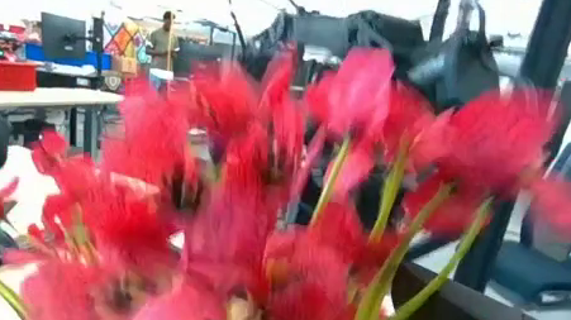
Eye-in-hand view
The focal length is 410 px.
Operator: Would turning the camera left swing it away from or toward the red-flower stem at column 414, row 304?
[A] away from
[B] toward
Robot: [A] away from
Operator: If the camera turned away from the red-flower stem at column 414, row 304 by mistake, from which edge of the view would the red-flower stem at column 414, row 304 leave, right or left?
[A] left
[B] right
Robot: [B] right
